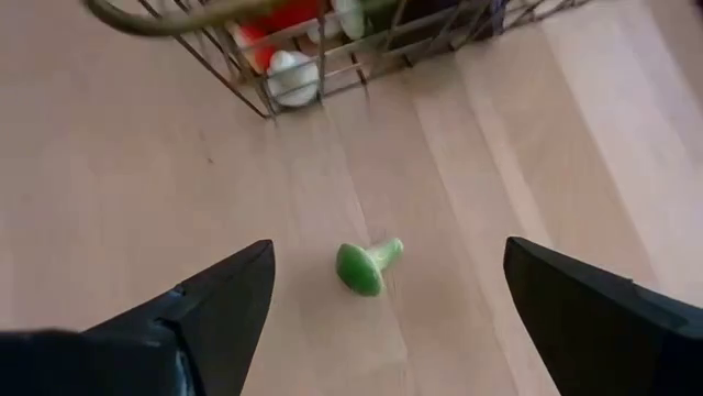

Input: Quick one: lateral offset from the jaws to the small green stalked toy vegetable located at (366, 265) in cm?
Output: Left: 0.3 cm.
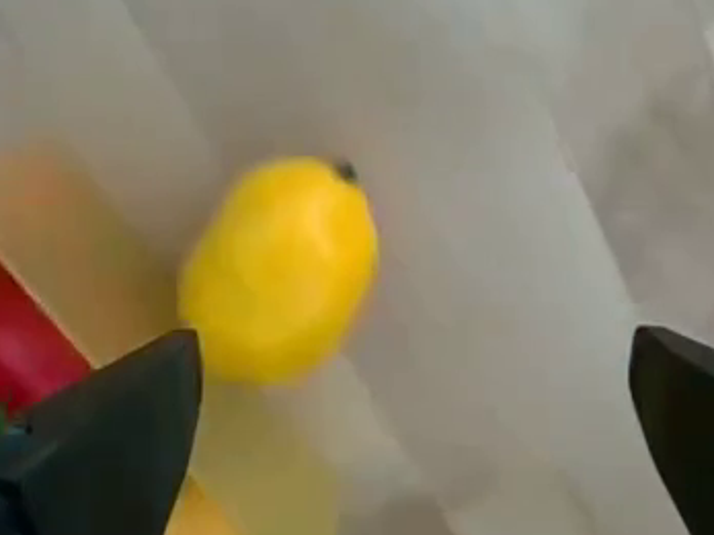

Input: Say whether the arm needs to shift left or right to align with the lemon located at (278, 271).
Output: Left.
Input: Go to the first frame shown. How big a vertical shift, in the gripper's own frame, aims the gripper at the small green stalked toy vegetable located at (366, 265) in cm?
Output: Down: 3.4 cm.
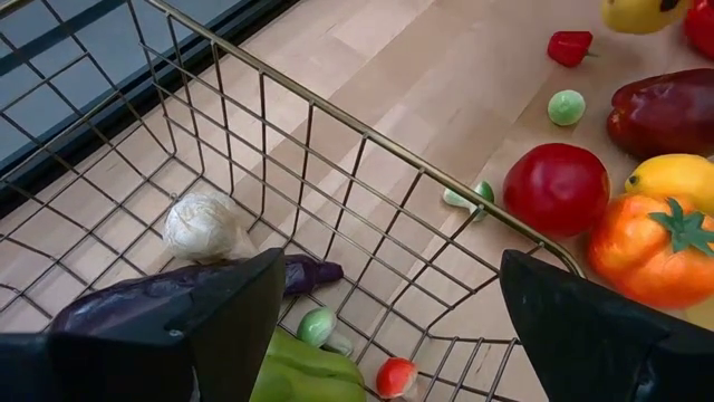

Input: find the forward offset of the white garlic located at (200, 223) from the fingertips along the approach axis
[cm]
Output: 10.3 cm.
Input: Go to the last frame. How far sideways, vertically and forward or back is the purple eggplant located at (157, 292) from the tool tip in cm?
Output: Left: 12.4 cm / down: 5.9 cm / forward: 7.5 cm.
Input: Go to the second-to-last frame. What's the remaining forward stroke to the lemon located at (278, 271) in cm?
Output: 6.2 cm.
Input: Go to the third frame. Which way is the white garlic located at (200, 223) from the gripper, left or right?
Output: Left.
